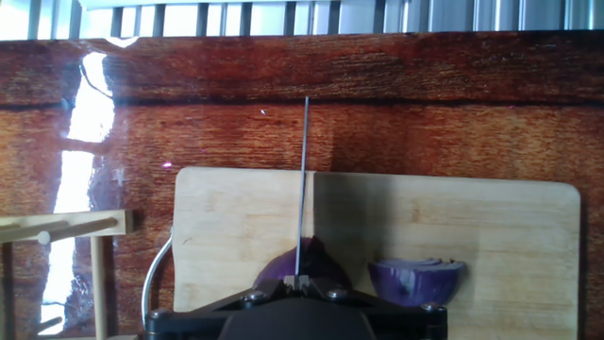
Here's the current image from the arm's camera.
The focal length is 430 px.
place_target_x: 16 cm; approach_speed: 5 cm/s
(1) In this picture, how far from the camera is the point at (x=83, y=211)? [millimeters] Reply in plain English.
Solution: I'd estimate 385 mm.
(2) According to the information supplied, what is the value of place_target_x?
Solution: The value of place_target_x is 16 cm.
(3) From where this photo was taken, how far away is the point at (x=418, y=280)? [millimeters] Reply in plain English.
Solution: About 320 mm.
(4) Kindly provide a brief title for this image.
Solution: Robotic Cutting Task in Progress
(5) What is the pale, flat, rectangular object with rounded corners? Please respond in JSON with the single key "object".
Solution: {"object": "cutting board"}
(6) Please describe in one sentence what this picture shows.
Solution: A blade held by a dark gripper is positioned over a purple vegetable on a light wooden board, with another cut purple piece to the right, all on a glossy reddish-brown wood-grain surface.
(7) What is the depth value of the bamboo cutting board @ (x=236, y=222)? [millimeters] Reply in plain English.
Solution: Maybe 361 mm.
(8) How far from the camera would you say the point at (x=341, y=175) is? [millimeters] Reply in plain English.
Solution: About 360 mm from the camera.
